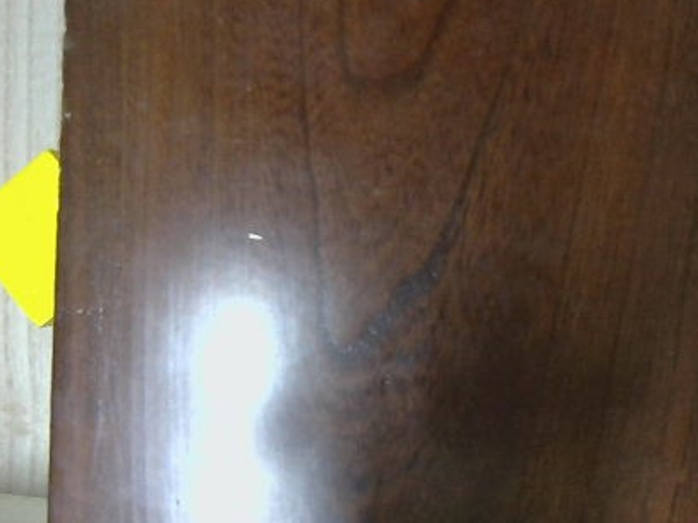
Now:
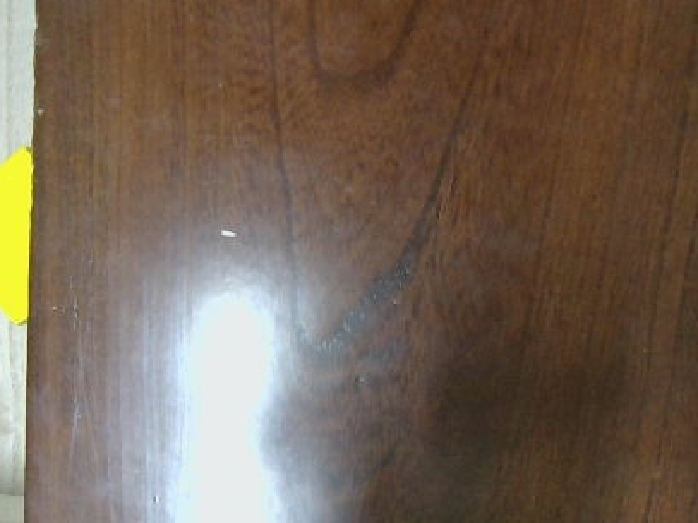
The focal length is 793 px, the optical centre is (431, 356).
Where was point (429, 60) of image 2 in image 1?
[457, 64]
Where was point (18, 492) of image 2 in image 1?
[36, 494]
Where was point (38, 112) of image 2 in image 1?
[66, 115]
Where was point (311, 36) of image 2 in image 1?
[339, 39]
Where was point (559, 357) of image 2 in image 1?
[586, 360]
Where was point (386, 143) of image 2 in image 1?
[414, 146]
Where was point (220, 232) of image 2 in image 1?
[247, 235]
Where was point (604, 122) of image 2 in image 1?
[632, 126]
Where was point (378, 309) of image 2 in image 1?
[404, 312]
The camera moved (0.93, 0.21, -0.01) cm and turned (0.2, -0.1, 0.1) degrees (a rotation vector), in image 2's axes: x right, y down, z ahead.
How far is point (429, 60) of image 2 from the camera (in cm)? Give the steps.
Same point in image 1: (457, 64)
Lens distortion: small
With the camera's turn undone = (457, 64) rotated by (-0.2, 0.1, -0.1) degrees = (458, 67)
Parallax in x = 458 - 429 = 29 px
Pixels from centre = 458 - 431 = 27 px
Depth = (focal length * move right - pixels from centre * move ahead) / parallax = (793 * 0.93 - 27 * (-0.01)) / 29 = (737.49 - (-0.27)) / 29 = 737.76 / 29 = 25.4 cm
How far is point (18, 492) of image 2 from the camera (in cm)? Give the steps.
Same point in image 1: (36, 494)
Lens distortion: small
With the camera's turn undone = (36, 494) rotated by (-0.2, 0.1, -0.1) degrees = (38, 497)
Parallax in x = 38 - 18 = 20 px
Pixels from centre = 38 - 431 = -393 px
Depth = (focal length * move right - pixels from centre * move ahead) / parallax = (793 * 0.93 - (-393) * (-0.01)) / 20 = (737.49 - 3.93) / 20 = 733.56 / 20 = 36.7 cm
